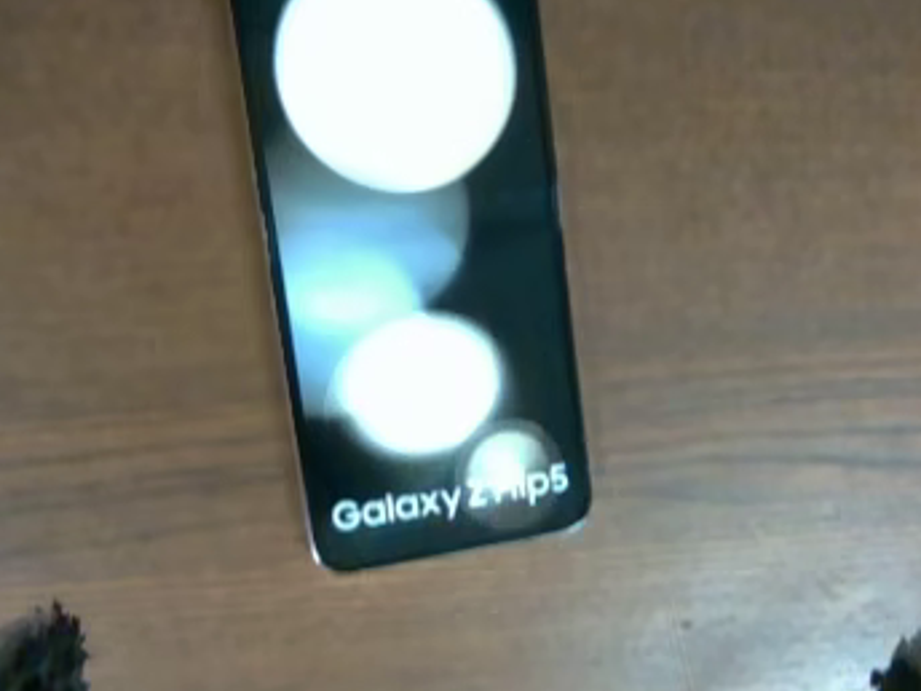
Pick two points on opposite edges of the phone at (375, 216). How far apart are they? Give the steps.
Actual size: about 7.0 cm
Endpoints: (266, 230), (555, 195)
Size in the image = sqrt((555 - 266)^2 + (230 - 195)^2) = 291 px
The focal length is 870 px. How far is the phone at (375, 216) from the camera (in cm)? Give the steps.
Distance from the camera = focal length * actual size / size in the image = 870 * 7.0 / 291 = 20.9 cm
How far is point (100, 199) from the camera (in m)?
0.200
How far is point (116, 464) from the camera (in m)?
0.205
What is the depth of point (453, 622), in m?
0.226
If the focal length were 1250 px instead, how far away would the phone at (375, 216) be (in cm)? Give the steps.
Distance from the camera = focal length * actual size / size in the image = 1250 * 7.0 / 291 = 30.1 cm
